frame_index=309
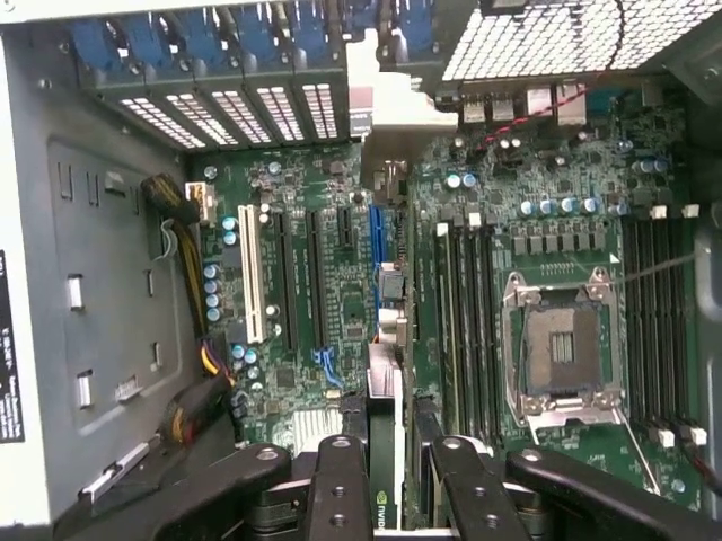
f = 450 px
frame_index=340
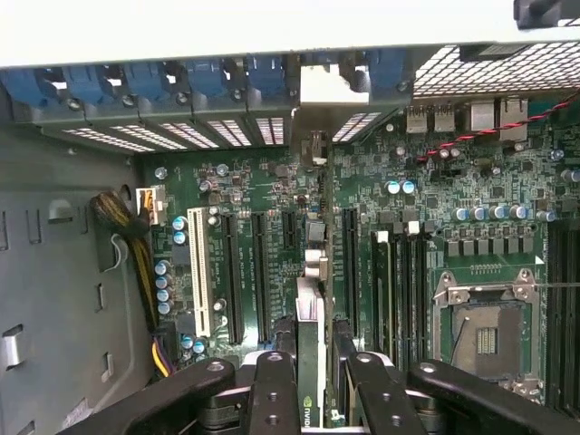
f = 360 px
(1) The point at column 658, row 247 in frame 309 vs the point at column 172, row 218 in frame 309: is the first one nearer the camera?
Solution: No
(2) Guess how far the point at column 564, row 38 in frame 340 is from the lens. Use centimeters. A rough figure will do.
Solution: 9cm
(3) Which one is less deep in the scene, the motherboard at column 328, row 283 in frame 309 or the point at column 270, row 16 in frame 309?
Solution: The point at column 270, row 16 in frame 309
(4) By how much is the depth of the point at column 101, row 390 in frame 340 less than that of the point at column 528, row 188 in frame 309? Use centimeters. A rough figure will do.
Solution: 10cm
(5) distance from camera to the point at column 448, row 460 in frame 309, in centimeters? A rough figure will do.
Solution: 10cm
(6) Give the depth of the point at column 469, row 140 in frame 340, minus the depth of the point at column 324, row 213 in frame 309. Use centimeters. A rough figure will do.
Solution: -5cm
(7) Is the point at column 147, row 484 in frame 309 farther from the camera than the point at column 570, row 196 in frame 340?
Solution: No
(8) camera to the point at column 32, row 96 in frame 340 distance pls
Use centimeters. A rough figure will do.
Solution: 12cm
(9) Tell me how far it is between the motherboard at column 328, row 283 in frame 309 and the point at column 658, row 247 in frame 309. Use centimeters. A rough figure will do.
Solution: 21cm
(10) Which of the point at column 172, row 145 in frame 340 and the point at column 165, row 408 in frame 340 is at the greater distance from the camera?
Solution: The point at column 172, row 145 in frame 340
